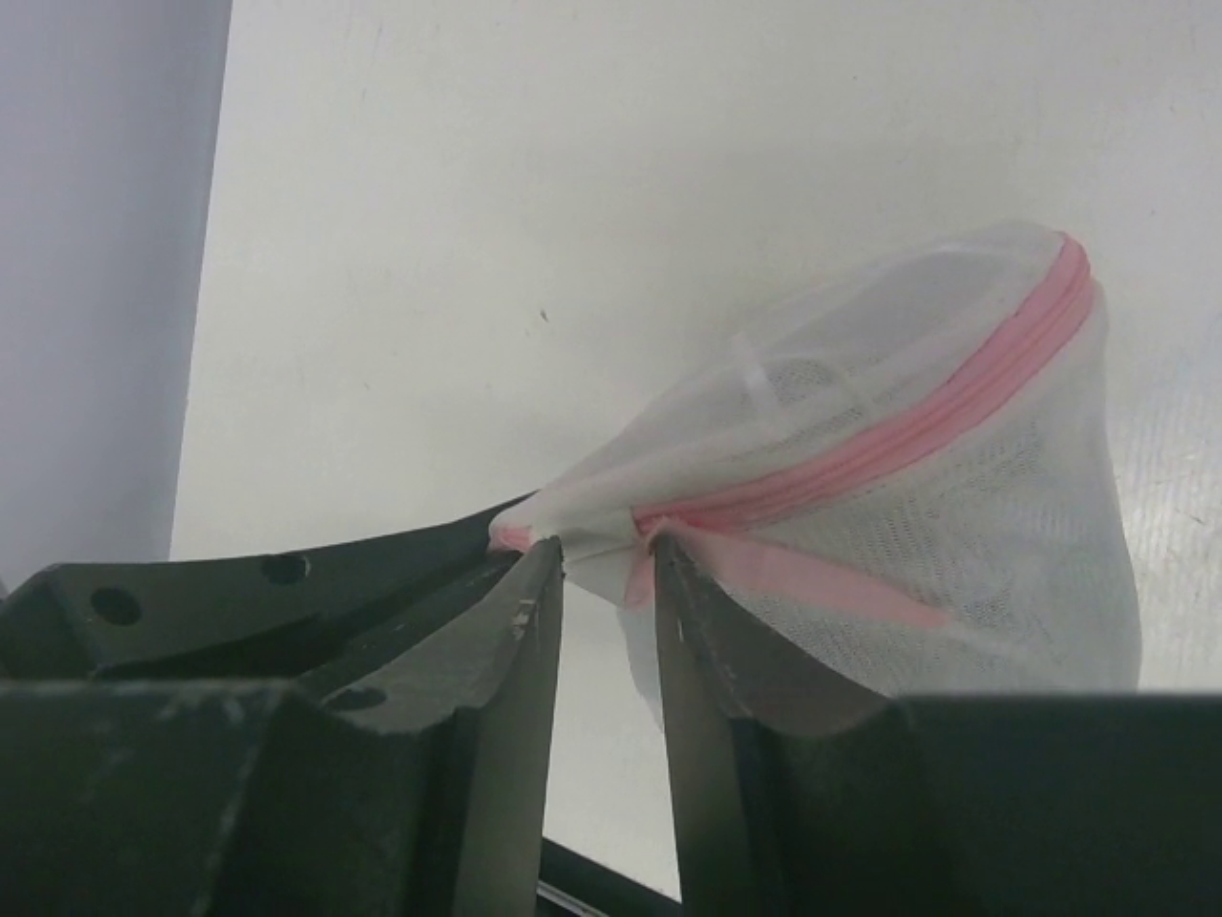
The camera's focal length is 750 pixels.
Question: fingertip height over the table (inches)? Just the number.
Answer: 7.9

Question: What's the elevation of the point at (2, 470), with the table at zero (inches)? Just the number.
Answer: 2.7

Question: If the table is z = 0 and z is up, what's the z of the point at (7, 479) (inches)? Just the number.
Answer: 2.6

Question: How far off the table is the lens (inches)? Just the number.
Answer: 13.1

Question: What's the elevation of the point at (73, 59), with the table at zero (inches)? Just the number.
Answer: 2.0

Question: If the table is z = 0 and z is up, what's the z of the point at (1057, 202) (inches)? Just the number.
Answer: 0.0

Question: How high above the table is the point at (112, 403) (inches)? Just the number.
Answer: 0.0

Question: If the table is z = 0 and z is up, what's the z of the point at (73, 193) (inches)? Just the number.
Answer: 1.7

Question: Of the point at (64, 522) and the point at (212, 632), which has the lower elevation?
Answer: point at (64, 522)

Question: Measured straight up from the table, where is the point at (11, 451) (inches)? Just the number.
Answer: 2.5

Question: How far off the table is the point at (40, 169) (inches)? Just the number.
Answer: 2.5

